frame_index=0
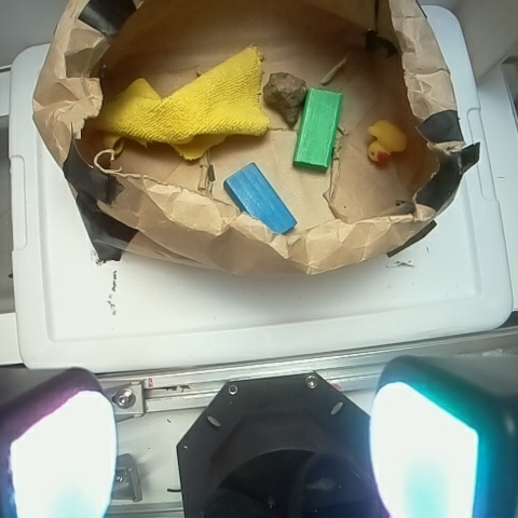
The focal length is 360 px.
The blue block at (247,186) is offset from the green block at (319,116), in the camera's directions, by 0.06 m left, 0.06 m down and 0.00 m forward.
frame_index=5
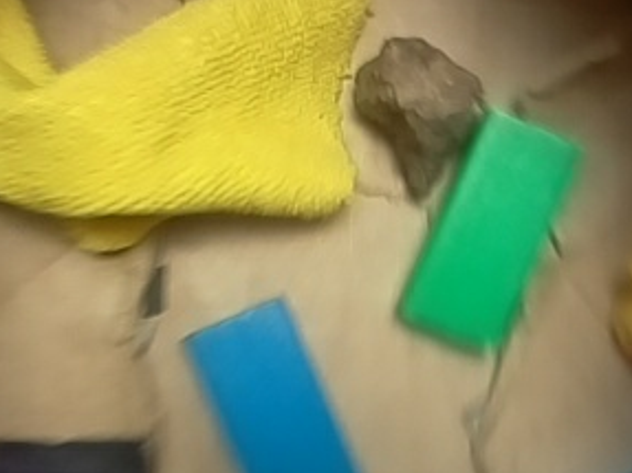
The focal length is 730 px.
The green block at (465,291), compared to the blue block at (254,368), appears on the right side in the image.
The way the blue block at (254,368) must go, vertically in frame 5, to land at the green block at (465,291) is up.
